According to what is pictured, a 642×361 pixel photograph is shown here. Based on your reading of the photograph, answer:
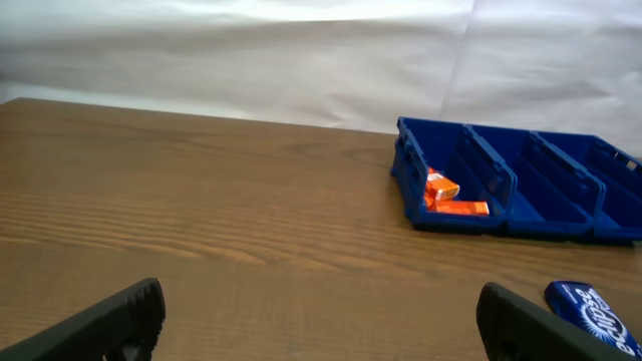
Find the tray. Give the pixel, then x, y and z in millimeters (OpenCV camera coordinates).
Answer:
[522, 223], at (231, 46, 359)

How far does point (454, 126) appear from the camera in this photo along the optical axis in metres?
0.463

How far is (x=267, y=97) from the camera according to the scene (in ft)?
1.922

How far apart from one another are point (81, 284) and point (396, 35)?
521 millimetres

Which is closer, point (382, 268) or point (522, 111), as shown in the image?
point (382, 268)

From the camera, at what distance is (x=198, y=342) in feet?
0.811

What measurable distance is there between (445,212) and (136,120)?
0.518 m

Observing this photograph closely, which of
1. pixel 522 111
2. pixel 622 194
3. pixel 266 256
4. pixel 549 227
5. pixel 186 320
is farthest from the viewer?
pixel 522 111

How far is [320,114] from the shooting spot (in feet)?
1.953

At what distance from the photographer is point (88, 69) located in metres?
0.579

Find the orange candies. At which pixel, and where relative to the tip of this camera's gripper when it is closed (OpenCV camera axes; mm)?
(445, 194), offset (163, -20, 304)

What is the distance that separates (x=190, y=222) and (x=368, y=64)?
14.92 inches

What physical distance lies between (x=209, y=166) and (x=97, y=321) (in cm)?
40.2

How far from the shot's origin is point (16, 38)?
1.828 feet

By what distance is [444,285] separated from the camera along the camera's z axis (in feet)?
1.034

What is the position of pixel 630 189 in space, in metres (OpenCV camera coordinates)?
(0.399, 0.010, 0.406)

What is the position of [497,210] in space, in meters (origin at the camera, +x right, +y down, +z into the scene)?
(0.203, 0.032, 0.358)

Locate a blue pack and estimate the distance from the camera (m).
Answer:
[593, 312], 0.271 m

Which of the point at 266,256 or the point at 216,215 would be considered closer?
the point at 266,256

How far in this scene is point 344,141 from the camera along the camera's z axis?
0.565 m
